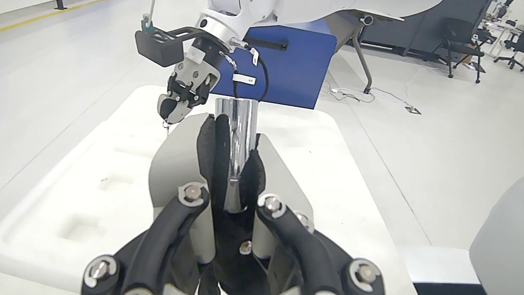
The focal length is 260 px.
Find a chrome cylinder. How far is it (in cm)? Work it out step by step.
Pixel: (241, 112)
Edges: (232, 212), (236, 99)
Span in pixels = √((236 − 232)² + (212 − 99)²) = 113 px
Physical span ≈ 5.2 cm
Depth = focal length × physical span / span in pixels = 260 × 5.2 / 113 = 12.0 cm
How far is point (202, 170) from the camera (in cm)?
10.6
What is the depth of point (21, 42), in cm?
252.2
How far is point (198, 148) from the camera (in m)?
0.111
